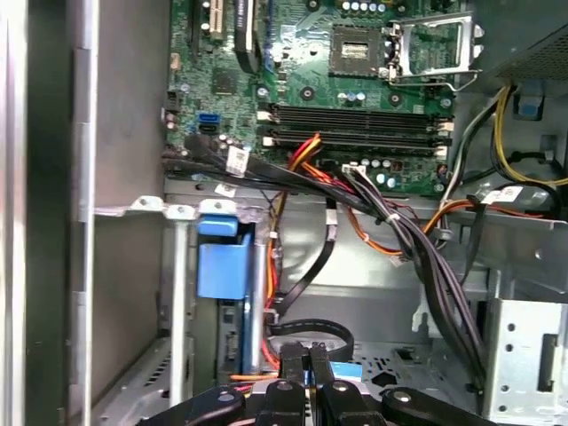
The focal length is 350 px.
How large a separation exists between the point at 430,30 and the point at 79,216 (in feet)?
0.973

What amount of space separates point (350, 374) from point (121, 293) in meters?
0.167

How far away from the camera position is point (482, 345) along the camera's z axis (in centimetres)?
20.1

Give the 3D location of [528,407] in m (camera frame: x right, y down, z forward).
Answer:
(0.118, 0.092, 0.167)

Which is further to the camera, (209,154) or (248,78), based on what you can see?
(248,78)

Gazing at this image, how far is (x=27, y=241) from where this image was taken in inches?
6.00

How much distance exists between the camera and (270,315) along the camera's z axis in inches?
9.35

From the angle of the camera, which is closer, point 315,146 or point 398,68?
point 315,146

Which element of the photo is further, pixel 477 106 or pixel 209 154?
pixel 477 106

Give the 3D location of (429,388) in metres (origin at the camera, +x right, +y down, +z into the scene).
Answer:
(0.114, 0.133, 0.271)

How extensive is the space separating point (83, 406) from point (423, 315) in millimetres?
229

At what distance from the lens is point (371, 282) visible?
12.84 inches

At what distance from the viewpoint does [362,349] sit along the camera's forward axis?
32.7cm

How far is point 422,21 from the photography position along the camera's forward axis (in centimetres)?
28.5

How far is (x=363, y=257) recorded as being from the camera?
0.324m

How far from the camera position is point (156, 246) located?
0.310 metres

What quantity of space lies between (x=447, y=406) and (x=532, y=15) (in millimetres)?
237

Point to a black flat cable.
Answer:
(311, 330)
